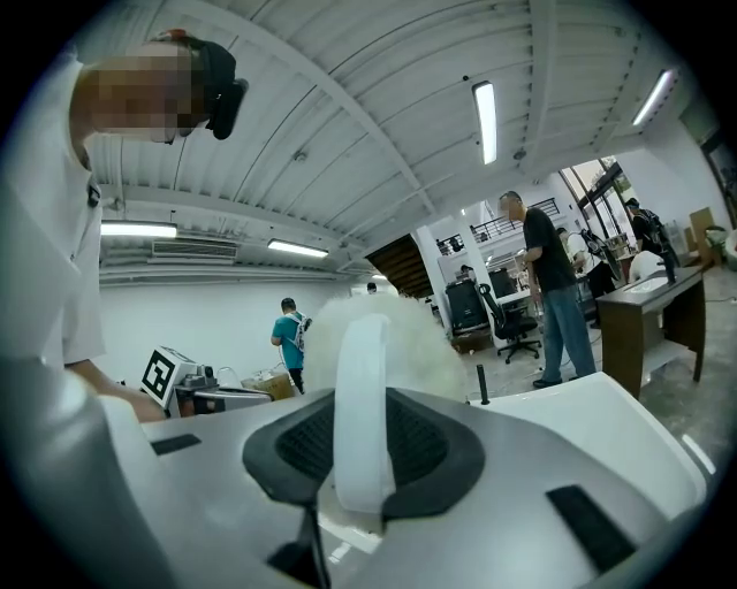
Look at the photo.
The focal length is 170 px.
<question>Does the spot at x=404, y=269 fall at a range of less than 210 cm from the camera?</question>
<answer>No.</answer>
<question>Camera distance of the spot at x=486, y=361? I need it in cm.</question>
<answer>Approximately 221.1 cm.</answer>
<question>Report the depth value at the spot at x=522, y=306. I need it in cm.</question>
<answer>Approximately 212.6 cm.</answer>
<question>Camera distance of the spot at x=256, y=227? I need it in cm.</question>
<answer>Approximately 219.0 cm.</answer>
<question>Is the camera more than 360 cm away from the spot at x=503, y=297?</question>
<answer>No.</answer>
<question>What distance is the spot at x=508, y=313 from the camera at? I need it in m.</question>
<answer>Approximately 2.209 m.</answer>
